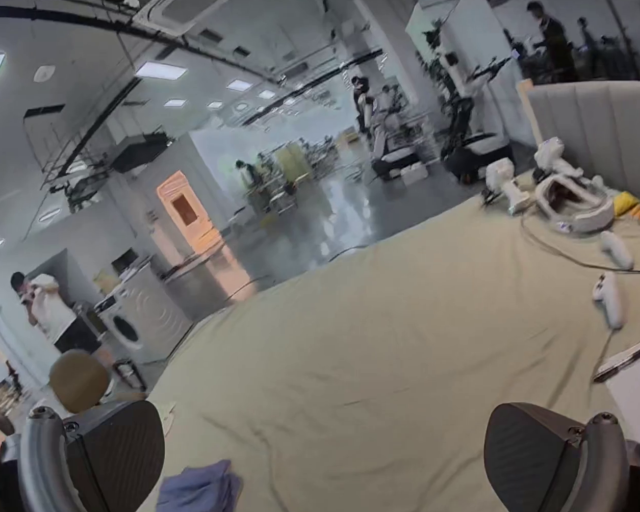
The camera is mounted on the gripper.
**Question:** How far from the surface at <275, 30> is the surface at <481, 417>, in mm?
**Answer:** approx 8722 mm

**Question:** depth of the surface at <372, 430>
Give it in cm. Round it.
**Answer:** I'd say 48 cm.

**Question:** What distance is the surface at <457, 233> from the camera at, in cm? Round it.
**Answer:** Close to 94 cm.

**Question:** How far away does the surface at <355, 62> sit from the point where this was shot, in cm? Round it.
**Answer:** I'd estimate 610 cm.

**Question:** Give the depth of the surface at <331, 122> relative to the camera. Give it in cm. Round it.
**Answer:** I'd estimate 693 cm.

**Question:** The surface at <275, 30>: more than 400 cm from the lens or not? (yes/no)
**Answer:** Yes.

